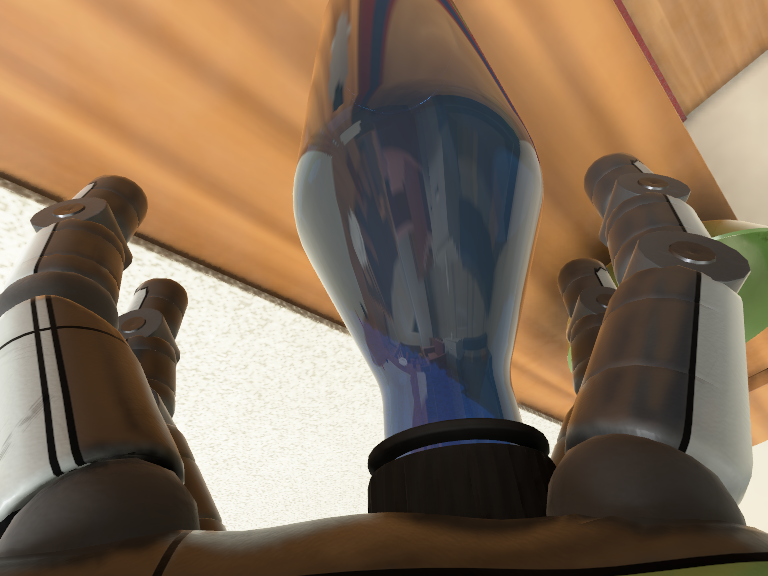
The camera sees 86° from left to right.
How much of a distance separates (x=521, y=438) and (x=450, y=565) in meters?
0.03

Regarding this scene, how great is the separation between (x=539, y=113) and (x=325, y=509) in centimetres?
58.7

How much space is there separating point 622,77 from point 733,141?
107.8 cm

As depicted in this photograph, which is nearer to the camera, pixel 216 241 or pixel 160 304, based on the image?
pixel 160 304

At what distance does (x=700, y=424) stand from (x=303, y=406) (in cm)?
39.0

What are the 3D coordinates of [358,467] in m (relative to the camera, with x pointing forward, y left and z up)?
(0.521, 0.032, -0.228)

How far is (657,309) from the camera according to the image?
0.06 m

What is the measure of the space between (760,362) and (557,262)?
396 millimetres

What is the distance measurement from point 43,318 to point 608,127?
296 millimetres

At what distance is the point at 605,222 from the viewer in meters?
0.11

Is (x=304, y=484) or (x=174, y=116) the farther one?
(x=304, y=484)

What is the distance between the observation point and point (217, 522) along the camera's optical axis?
80mm

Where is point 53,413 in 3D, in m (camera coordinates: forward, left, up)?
(0.049, 0.039, -0.015)

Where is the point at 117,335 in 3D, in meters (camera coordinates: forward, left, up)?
(0.068, 0.044, -0.008)

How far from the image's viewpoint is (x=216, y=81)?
20.8 centimetres

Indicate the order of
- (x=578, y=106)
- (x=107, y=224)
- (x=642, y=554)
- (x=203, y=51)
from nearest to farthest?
(x=642, y=554)
(x=107, y=224)
(x=203, y=51)
(x=578, y=106)

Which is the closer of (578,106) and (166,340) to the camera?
(166,340)

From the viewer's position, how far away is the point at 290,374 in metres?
0.37

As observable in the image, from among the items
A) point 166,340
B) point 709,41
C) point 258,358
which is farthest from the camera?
point 709,41

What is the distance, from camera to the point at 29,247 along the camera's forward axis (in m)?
0.09

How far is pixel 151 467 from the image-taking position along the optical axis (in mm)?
48

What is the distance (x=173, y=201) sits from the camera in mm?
249

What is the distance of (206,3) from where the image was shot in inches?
7.32
